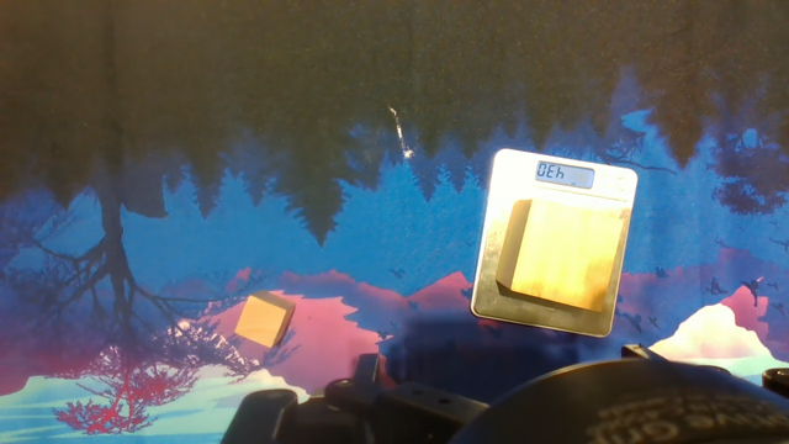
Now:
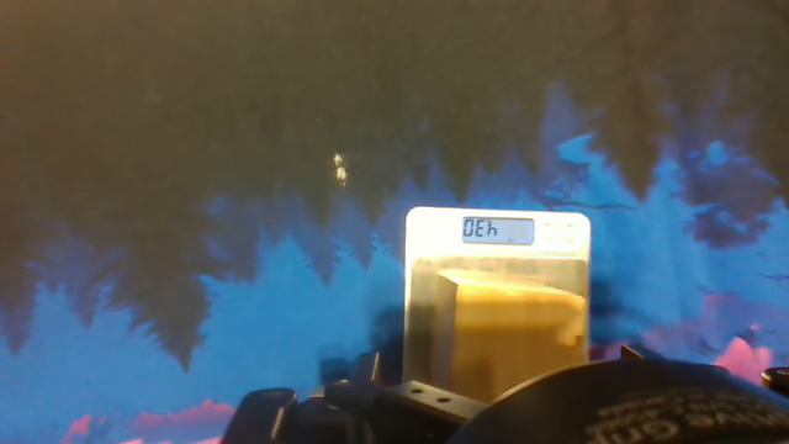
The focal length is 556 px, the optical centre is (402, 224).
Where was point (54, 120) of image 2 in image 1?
[249, 51]
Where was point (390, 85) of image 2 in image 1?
[496, 53]
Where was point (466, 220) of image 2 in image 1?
[541, 163]
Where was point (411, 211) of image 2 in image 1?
[499, 151]
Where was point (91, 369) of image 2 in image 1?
[255, 235]
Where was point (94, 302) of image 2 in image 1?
[262, 188]
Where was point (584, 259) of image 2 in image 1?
[629, 205]
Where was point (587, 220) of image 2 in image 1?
[635, 175]
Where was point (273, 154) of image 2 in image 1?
[401, 96]
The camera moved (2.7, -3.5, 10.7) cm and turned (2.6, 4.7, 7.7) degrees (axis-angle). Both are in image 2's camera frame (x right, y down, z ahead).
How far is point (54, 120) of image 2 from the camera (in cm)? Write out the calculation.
Match in image 1: (249, 51)
Lens distortion: small
Without the rotation = (249, 51) rotated by (-2.6, -4.7, -7.7) degrees = (180, 99)
Shift in x = 180 - 54 = 126 px
Pixels from centre = 180 - 402 = -222 px
Depth = (focal length × move right - pixels from centre × move ahead) / shift = (556 × 2.7 - (-222) × 10.7) / 126 = (1501.2 - (-2375.4)) / 126 = 3876.6 / 126 = 30.8 cm
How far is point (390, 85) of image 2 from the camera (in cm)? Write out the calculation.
Match in image 1: (496, 53)
Lens distortion: small
Without the rotation = (496, 53) rotated by (-2.6, -4.7, -7.7) degrees = (427, 74)
Shift in x = 427 - 390 = 37 px
Pixels from centre = 427 - 402 = 25 px
Depth = (focal length × move right - pixels from centre × move ahead) / shift = (556 × 2.7 - 25 × 10.7) / 37 = (1501.2 - 267.5) / 37 = 1233.7 / 37 = 33.3 cm
